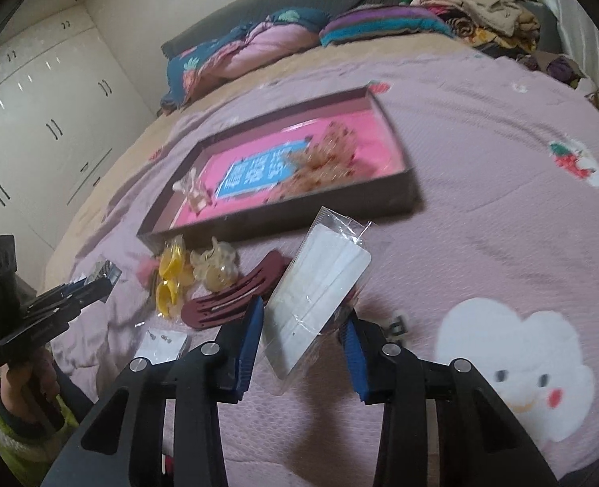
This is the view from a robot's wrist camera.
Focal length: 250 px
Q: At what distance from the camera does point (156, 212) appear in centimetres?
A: 29.5 cm
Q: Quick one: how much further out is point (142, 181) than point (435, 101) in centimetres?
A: 19.8 cm
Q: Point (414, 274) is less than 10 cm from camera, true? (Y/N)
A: N
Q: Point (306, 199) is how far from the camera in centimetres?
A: 18.6 cm
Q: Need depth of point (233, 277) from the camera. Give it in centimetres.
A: 20.2 cm
